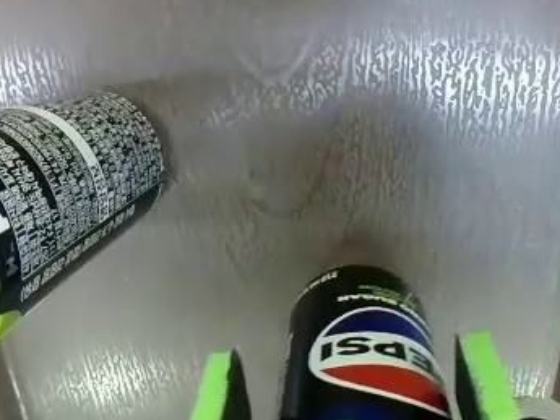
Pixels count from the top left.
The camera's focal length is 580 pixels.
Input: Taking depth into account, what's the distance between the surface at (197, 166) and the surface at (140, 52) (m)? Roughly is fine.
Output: ~0.05 m
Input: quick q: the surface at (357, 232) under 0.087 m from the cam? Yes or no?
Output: No
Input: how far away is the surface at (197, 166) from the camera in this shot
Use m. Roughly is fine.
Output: Its depth is about 0.21 m.
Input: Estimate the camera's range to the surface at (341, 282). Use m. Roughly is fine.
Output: Roughly 0.20 m.
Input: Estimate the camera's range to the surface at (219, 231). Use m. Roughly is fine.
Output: The surface at (219, 231) sits about 0.22 m away.
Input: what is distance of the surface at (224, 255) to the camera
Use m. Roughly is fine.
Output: Roughly 0.22 m.
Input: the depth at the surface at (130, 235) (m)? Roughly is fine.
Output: Maybe 0.22 m.
